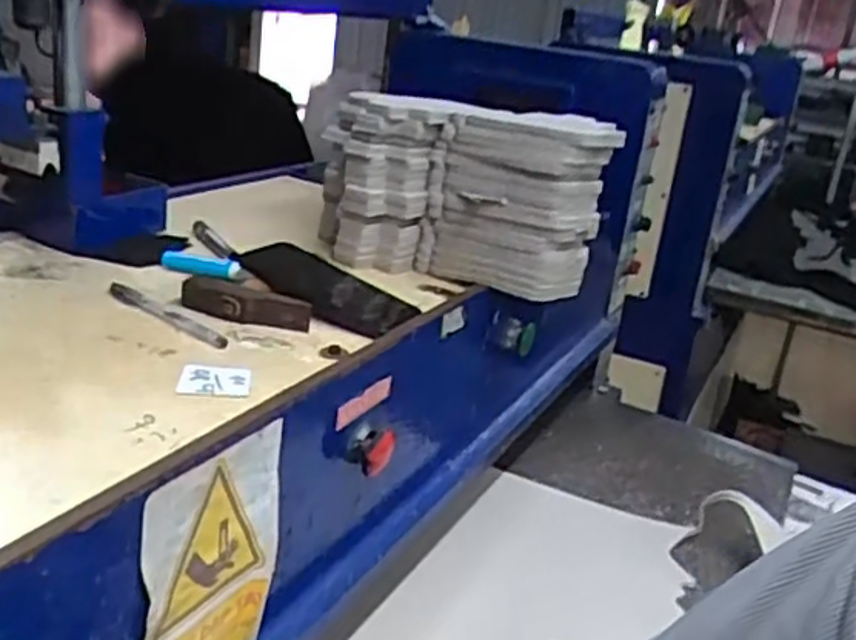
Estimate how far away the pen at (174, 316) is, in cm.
72.6
